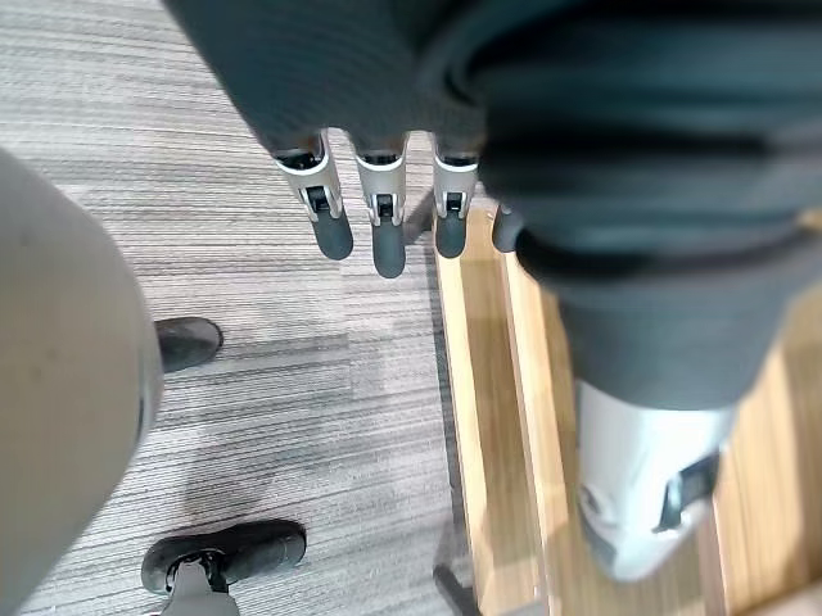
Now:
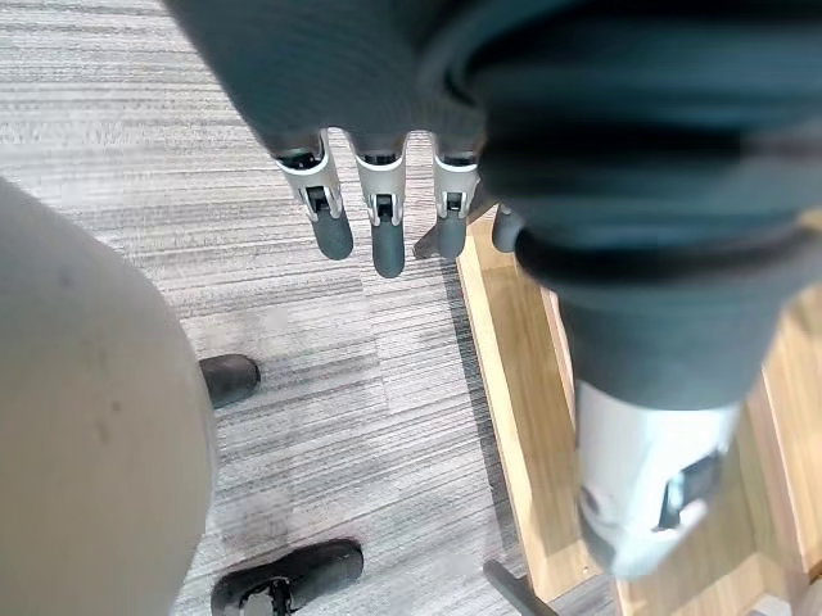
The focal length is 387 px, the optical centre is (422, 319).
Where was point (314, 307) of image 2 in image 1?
[286, 280]
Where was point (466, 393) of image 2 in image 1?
[436, 388]
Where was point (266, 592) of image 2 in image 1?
[198, 562]
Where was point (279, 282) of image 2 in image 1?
[253, 251]
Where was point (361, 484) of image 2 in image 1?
[314, 466]
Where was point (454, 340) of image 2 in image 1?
[429, 332]
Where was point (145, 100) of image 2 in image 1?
[142, 57]
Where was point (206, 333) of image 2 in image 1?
[172, 293]
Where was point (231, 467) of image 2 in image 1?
[181, 431]
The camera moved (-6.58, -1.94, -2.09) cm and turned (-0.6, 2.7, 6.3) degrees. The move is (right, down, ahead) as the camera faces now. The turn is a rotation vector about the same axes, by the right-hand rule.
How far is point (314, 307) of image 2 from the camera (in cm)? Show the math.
Same point in image 1: (286, 280)
Lens distortion: small
Without the rotation = (286, 280) rotated by (0.6, -2.7, -6.3) degrees = (261, 292)
Shift in x = 261 − 314 = -53 px
Pixels from centre = 261 − 422 = -161 px
Depth = (focal length × move right − pixels from centre × move ahead) / shift = (387 × (-6.58) − (-161) × (-2.09)) / (-53) = (-2546.46 − 336.49) / (-53) = -2882.95 / (-53) = 54.4 cm
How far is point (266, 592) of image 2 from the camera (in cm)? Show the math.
Same point in image 1: (198, 562)
Lens distortion: small
Without the rotation = (198, 562) rotated by (0.6, -2.7, -6.3) degrees = (203, 587)
Shift in x = 203 − 266 = -63 px
Pixels from centre = 203 − 422 = -219 px
Depth = (focal length × move right − pixels from centre × move ahead) / shift = (387 × (-6.58) − (-219) × (-2.09)) / (-63) = (-2546.46 − 457.71) / (-63) = -3004.17 / (-63) = 47.7 cm
